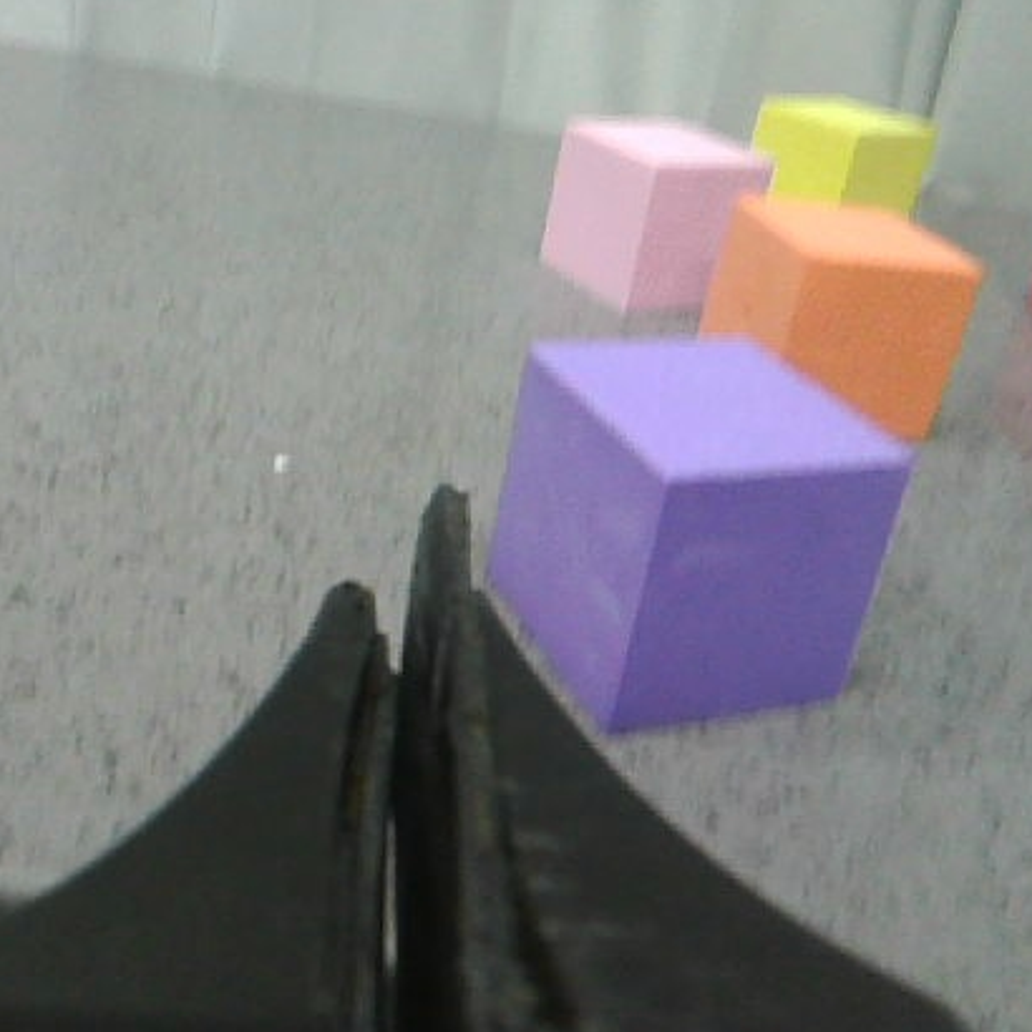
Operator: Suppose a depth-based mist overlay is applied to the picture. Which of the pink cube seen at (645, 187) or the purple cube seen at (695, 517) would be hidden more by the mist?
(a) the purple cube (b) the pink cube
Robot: (b) the pink cube
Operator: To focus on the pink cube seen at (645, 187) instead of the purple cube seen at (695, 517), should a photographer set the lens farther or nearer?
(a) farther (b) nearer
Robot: (a) farther
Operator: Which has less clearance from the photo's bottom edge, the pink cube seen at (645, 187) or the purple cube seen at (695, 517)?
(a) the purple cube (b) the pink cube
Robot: (a) the purple cube
